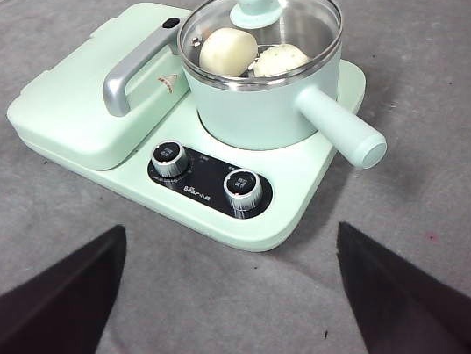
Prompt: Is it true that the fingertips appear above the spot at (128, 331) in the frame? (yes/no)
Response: Yes.

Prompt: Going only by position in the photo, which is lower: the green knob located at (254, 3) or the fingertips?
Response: In the photo, the fingertips appear lower than the green knob located at (254, 3).

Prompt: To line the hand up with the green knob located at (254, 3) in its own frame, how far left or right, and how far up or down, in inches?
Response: Move 0.8 in right and 2.4 in up.

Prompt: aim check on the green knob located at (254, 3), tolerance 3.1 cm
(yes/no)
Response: No

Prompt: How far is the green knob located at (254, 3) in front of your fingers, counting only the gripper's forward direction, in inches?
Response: It's 10.2 in.

